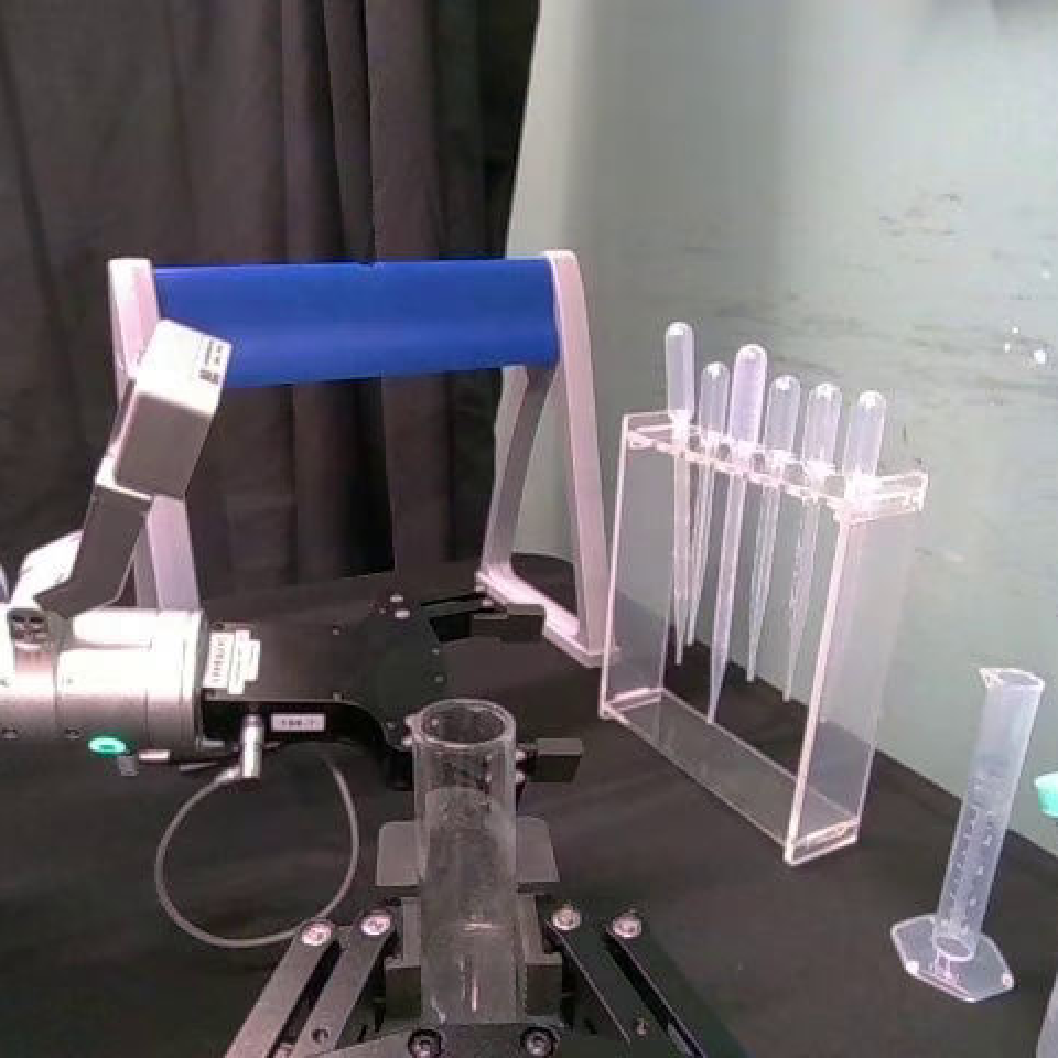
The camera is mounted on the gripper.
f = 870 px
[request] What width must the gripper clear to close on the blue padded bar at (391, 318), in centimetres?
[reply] 6.9
